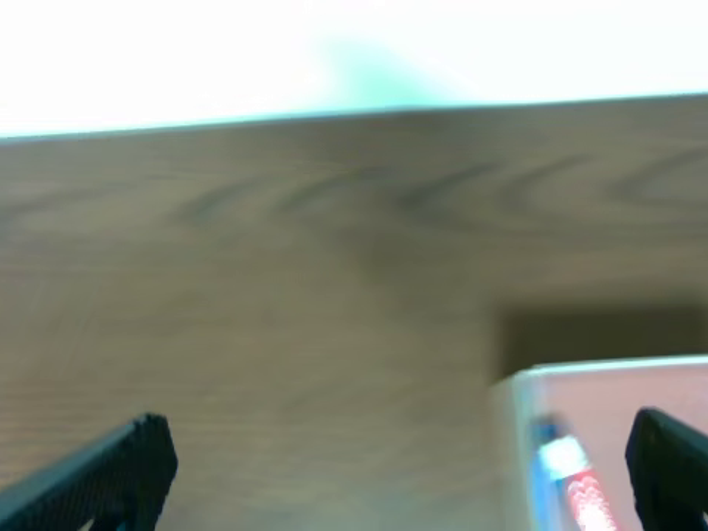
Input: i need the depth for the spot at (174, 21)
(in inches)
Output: That's 14.7 inches.
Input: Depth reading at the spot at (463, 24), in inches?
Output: Estimated at 14.6 inches.
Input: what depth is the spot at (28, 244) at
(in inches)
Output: Around 18.1 inches.
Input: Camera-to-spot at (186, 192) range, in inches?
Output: Close to 18.3 inches.
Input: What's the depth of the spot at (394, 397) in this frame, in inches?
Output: That's 15.0 inches.
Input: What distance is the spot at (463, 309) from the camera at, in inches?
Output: Maybe 15.8 inches.
